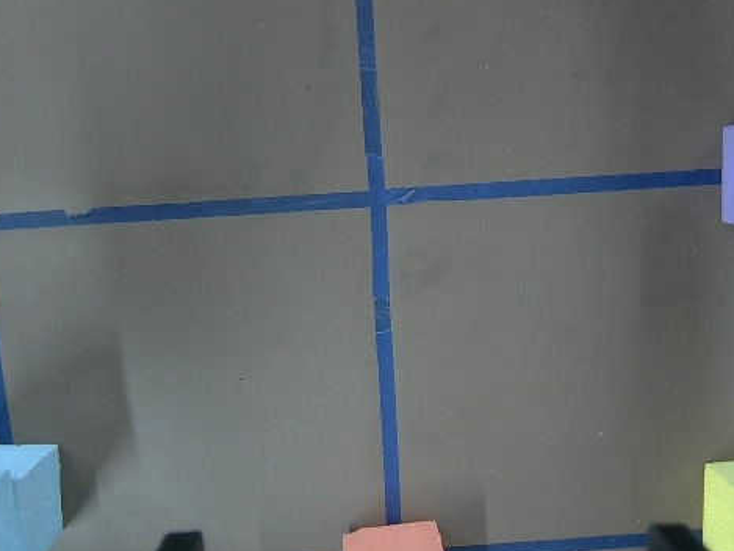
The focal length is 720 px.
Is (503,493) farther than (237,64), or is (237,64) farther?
(503,493)

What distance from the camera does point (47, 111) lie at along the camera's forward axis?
1.417ft

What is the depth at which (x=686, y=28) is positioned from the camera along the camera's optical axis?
0.431 meters

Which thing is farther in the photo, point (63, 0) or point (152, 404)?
point (152, 404)

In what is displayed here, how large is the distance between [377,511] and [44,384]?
0.229m

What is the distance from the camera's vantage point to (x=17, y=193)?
0.439 m

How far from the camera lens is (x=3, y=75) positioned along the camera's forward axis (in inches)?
16.86

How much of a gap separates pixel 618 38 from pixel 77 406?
40.5cm

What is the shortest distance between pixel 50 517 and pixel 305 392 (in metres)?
0.176

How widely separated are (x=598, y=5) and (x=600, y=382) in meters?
0.233

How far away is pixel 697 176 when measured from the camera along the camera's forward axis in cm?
44.5

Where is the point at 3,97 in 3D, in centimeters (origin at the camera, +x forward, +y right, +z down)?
(43.0, -21.5, -10.5)

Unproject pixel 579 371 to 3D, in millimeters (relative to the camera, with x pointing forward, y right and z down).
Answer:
(464, 137, 62)

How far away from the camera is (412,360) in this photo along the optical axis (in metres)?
0.461

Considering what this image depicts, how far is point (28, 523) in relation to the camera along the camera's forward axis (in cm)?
42.4

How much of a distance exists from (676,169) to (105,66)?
351 millimetres

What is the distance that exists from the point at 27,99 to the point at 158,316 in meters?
0.150

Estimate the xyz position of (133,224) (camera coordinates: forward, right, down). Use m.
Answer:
(0.444, -0.142, -0.031)

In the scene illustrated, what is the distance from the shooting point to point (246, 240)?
1.465ft

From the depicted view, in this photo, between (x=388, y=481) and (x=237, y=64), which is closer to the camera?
(x=237, y=64)

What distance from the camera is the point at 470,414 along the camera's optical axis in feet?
1.532
